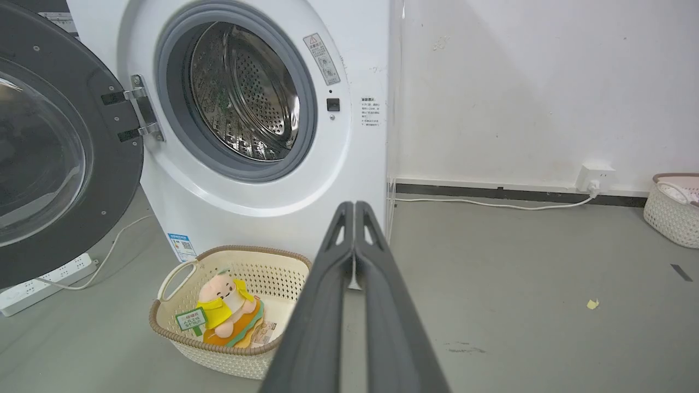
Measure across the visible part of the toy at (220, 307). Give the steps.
True span ≈ 13.8 cm
Opposite edges: (202, 287), (246, 336)
Apparent span = √((246 − 202)² + (336 − 287)²) = 66 px
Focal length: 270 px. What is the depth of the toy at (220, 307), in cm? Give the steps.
Distance from the camera = focal length × true span ÷ apparent span = 270 × 13.8 ÷ 66 = 56.5 cm
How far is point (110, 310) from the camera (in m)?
0.687
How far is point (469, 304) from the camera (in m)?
0.651
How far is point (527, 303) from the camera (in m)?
0.640
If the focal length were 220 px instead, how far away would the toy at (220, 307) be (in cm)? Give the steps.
Distance from the camera = focal length × true span ÷ apparent span = 220 × 13.8 ÷ 66 = 46.0 cm
